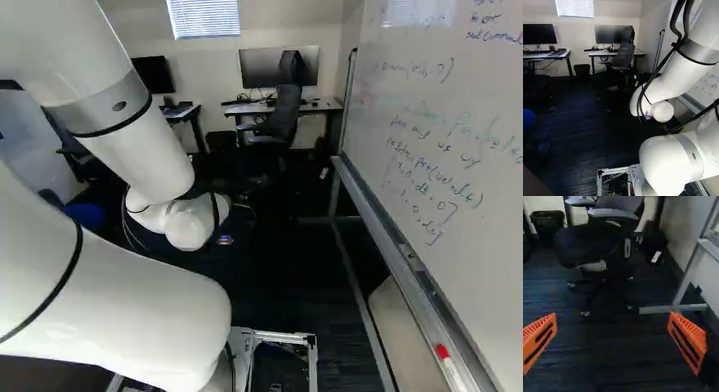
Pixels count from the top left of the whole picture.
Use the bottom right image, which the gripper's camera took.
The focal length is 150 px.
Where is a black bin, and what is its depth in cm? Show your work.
Position in the image: (548, 223)
Endpoints: (547, 210), (547, 246)
Apparent span = 246 − 210 = 36 px
Physical span ≈ 43.9 cm
Depth = focal length × physical span ÷ apparent span = 150 × 43.9 ÷ 36 = 182.9 cm
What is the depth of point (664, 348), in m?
1.007
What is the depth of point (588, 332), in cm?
108.8
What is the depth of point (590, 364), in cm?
92.9
